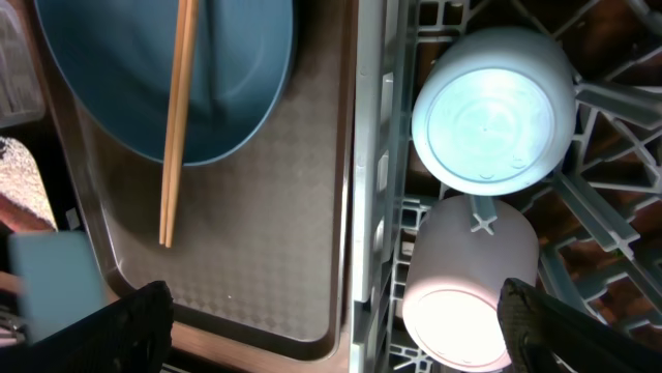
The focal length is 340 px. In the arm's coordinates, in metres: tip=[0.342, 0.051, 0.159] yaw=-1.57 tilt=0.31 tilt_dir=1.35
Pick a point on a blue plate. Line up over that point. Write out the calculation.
Blue plate: pixel (109, 35)
Where the gripper would land: (374, 206)
Error right in the image ≈ -0.238 m
Error up in the image ≈ 0.083 m
Image right, in the arm's axes = (cos(yaw), sin(yaw)) = (cos(-1.57), sin(-1.57)) = (0.001, -1.000)
Image up, in the arm's axes = (-sin(yaw), cos(yaw)) = (1.000, 0.001)
Move = error right × image right + error up × image up = -0.238 × (0.001, -1.000) + 0.083 × (1.000, 0.001) = (0.083, 0.238) m
New position = tip + move = (0.342, 0.051) + (0.083, 0.238) = (0.425, 0.289) m
Distance to move = √(0.083² + 0.238²) = 0.252 m
Lined up already (within 0.02 m)? 0.252 ≥ 0.02, so no
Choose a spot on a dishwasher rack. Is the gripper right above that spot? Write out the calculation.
Dishwasher rack: pixel (619, 107)
Where the gripper would land: (374, 206)
Error right in the image ≈ 0.098 m
Error up in the image ≈ 0.048 m
Image right, in the arm's axes = (cos(yaw), sin(yaw)) = (cos(-1.57), sin(-1.57)) = (0.001, -1.000)
Image up, in the arm's axes = (-sin(yaw), cos(yaw)) = (1.000, 0.001)
Move = error right × image right + error up × image up = 0.098 × (0.001, -1.000) + 0.048 × (1.000, 0.001) = (0.048, -0.098) m
New position = tip + move = (0.342, 0.051) + (0.048, -0.098) = (0.390, -0.047) m
Distance to move = √(0.048² + (-0.098)²) = 0.109 m
Lined up (within 0.02 m)? 0.109 ≥ 0.02, so no
